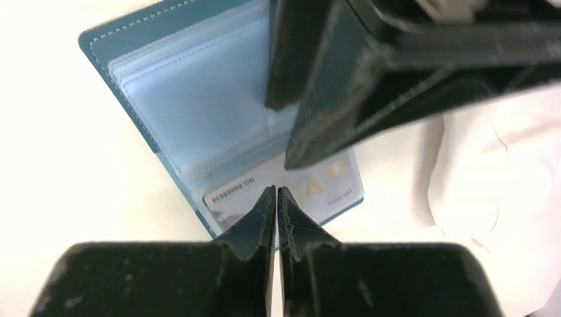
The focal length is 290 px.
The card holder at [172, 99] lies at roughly 127 mm from the camera.
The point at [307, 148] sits 114 mm from the camera.
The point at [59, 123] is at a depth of 124 mm.
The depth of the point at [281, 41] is 115 mm.
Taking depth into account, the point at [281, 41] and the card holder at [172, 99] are 54 mm apart.
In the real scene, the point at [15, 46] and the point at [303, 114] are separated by 113 mm, point to point.
